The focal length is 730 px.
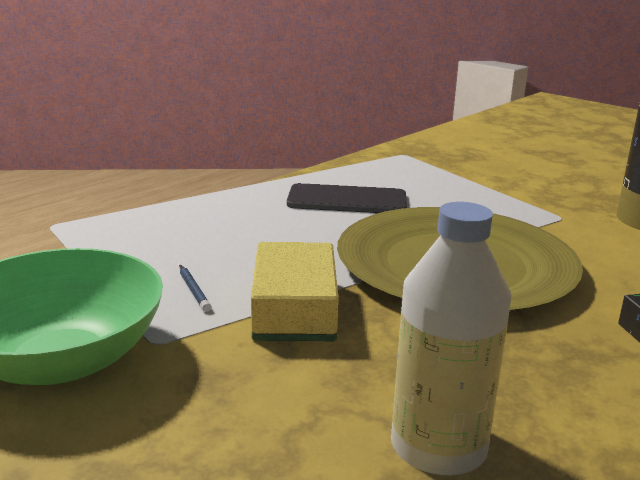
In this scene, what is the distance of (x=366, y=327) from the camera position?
61.5 centimetres

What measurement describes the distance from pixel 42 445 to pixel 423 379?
248 mm

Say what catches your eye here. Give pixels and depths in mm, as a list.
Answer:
- phone (345,198): 866 mm
- bottle (450,347): 418 mm

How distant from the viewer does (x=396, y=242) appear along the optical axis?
0.763m

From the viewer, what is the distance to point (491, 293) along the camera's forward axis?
41.4 centimetres

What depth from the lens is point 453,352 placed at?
0.419 metres

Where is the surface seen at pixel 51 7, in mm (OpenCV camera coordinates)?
(-1159, -1004, 3150)

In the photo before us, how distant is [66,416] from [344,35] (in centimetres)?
302.2

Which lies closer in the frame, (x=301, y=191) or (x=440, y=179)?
(x=301, y=191)

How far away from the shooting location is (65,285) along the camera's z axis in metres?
0.613

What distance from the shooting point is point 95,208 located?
9.904 ft

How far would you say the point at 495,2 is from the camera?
3321 mm

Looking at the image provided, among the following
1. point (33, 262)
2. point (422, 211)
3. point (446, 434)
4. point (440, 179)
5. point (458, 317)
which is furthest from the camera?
point (440, 179)

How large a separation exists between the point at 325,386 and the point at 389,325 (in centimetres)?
10.5

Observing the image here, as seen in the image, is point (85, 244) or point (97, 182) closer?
point (85, 244)

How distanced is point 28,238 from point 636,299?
251.6 centimetres

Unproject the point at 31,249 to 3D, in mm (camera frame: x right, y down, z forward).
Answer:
(-1046, 34, 2644)

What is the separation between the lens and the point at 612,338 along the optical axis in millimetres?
610
